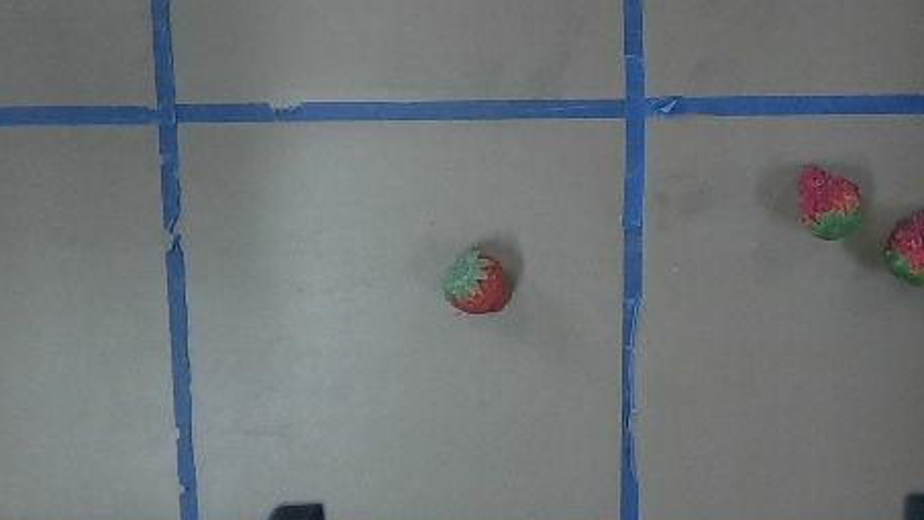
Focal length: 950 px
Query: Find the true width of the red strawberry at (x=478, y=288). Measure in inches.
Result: 1.3 in
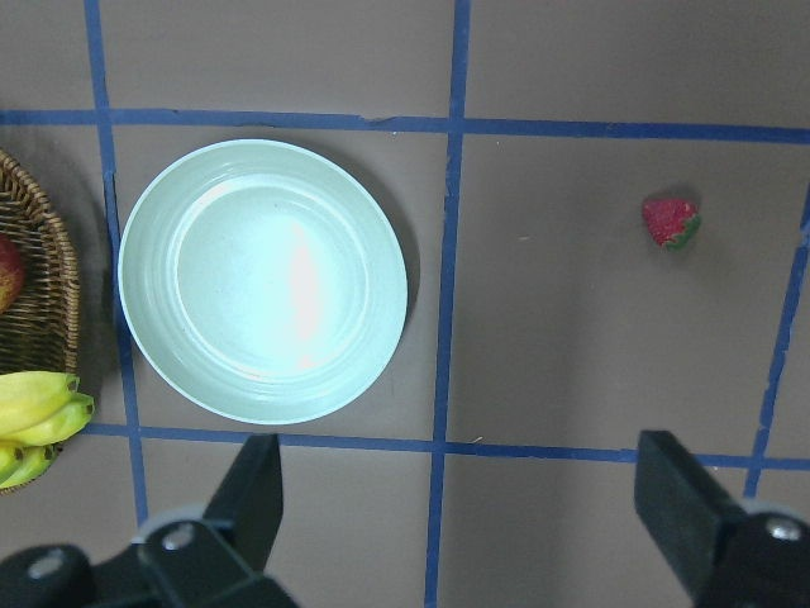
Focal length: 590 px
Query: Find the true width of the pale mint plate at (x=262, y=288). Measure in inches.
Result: 7.6 in
